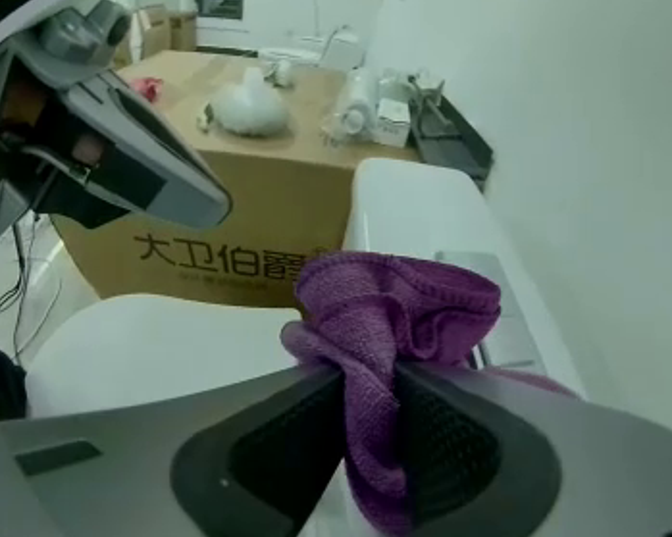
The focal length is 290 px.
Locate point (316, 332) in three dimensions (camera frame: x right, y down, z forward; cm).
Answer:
(-0.8, 2.5, 11.5)

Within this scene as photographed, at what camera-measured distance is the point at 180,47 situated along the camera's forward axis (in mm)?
2421

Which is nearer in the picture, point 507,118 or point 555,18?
point 555,18

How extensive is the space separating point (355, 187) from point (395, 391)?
0.183 m

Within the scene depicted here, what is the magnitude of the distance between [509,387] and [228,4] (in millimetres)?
4161

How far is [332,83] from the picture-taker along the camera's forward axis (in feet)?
2.174

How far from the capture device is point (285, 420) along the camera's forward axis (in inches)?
3.01

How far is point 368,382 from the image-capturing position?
3.92 inches

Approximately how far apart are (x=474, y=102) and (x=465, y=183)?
30.5 centimetres

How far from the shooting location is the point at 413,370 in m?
0.098

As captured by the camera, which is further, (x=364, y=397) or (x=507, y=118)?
(x=507, y=118)

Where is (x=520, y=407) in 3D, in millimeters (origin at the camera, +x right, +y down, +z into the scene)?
(46, 38, 66)

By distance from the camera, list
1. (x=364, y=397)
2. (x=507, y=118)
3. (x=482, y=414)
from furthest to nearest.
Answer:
1. (x=507, y=118)
2. (x=364, y=397)
3. (x=482, y=414)

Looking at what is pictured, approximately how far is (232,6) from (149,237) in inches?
145.58

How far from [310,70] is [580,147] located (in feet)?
2.462

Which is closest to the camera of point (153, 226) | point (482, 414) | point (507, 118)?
point (482, 414)

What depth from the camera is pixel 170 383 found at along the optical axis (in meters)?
0.380

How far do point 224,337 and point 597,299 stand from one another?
48.9 centimetres

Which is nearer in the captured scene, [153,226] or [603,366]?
[603,366]

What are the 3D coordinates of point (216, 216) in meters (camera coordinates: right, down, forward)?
(-0.071, -0.029, 0.166)

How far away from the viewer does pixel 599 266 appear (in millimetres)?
206

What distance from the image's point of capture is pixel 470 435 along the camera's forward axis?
2.66 inches

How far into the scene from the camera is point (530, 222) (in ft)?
1.001
